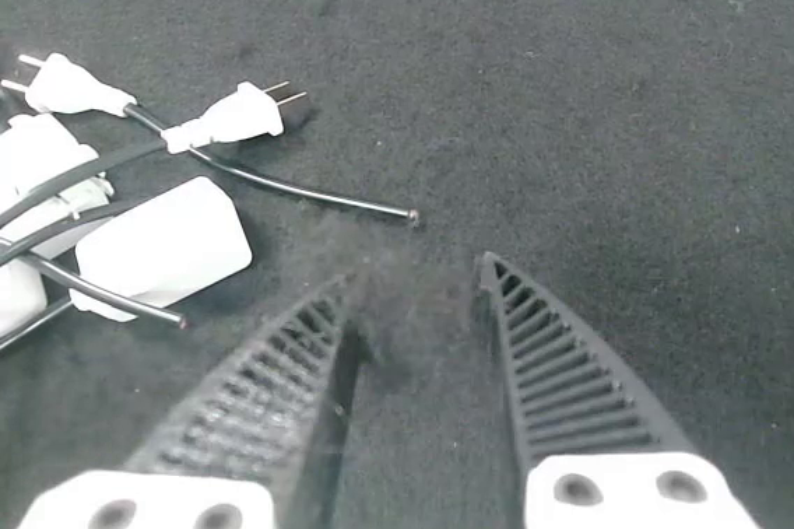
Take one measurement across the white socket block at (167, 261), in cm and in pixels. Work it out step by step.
True span ≈ 3.3 cm
Opposite edges: (140, 206), (184, 295)
Apparent span = √((184 − 140)² + (295 − 206)²) = 99 px
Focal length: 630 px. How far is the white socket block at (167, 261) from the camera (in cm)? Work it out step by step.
Distance = focal length × true span ÷ apparent span = 630 × 3.3 ÷ 99 = 21.0 cm
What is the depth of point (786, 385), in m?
0.176
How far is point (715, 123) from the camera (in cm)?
21.7
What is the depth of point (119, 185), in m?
0.237
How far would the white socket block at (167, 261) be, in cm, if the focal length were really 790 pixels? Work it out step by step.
Distance = focal length × true span ÷ apparent span = 790 × 3.3 ÷ 99 = 26.3 cm
